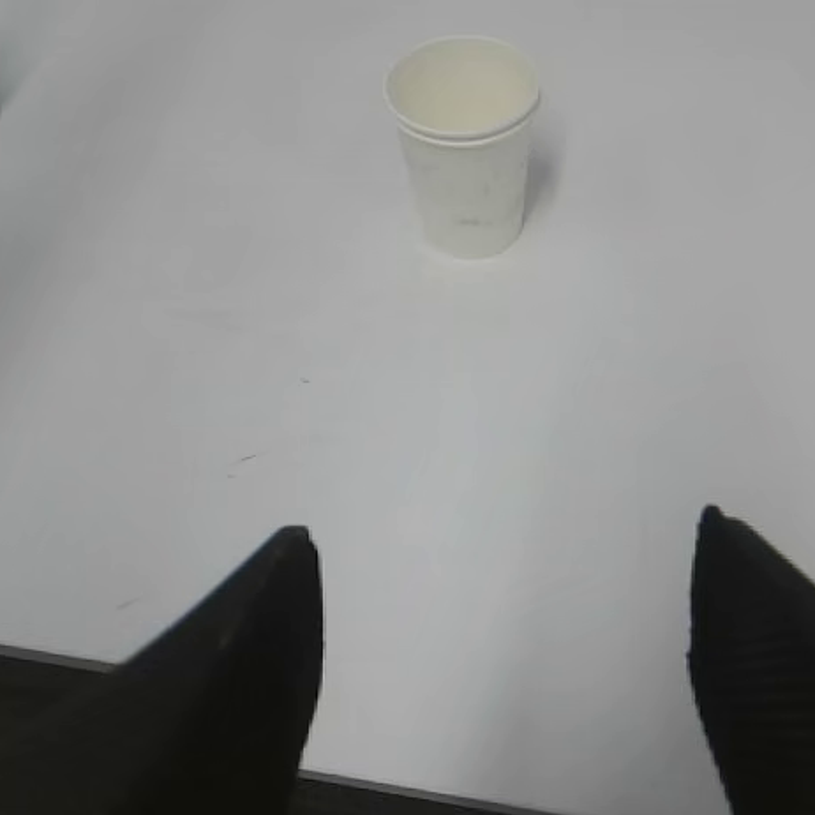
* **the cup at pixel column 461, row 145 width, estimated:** 6.1cm
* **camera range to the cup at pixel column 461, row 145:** 38.3cm
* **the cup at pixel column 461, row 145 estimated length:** 10.3cm
